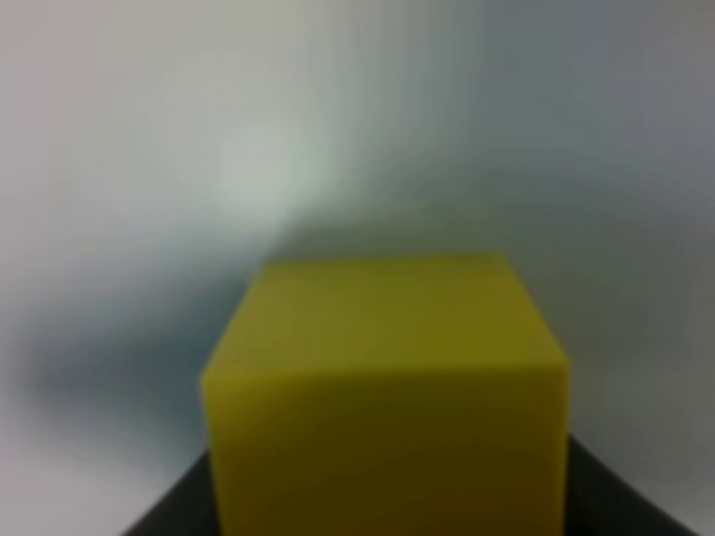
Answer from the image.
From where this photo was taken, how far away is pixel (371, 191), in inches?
Approximately 4.9 inches.
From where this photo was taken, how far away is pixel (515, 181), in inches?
Approximately 4.8 inches.
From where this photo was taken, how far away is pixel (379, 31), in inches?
Approximately 4.6 inches.
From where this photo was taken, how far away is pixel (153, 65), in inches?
Approximately 4.6 inches.
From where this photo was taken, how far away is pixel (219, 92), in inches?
Approximately 4.7 inches.
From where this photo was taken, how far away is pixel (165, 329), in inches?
Approximately 5.2 inches.
